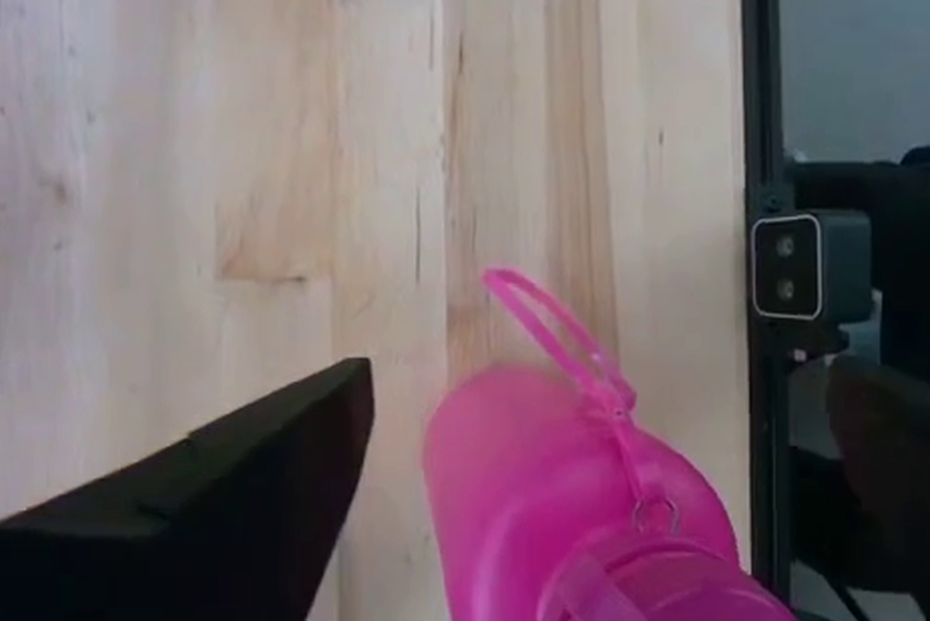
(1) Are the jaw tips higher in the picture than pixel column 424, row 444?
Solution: Yes.
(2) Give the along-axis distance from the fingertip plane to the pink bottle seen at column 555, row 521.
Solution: 2.6 centimetres.
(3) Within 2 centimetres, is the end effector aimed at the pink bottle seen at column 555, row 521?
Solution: No.
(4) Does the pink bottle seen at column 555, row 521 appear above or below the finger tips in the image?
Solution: Below.
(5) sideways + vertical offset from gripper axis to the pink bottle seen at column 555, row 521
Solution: Left: 0.8 centimetres; down: 5.2 centimetres.
